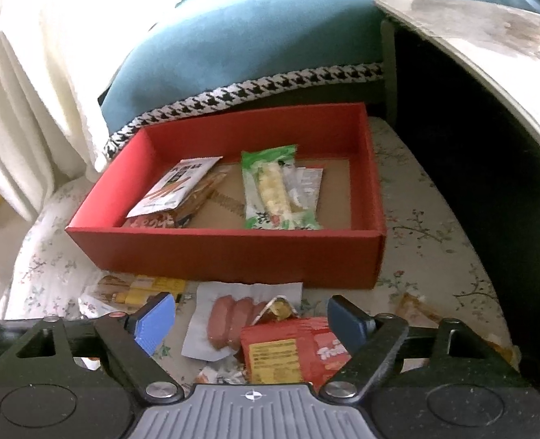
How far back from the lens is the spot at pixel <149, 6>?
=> ~0.388 m
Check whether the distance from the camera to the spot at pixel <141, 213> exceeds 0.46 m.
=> No
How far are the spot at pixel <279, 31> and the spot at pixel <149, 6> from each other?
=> ~0.281 m
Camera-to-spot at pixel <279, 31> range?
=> ~0.285 m
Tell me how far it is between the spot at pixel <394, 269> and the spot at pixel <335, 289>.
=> ~0.052 m
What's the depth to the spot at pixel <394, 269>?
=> ~0.231 m
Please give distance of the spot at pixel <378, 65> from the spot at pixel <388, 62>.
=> ~0.014 m
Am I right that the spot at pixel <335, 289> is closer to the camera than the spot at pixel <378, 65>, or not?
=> Yes
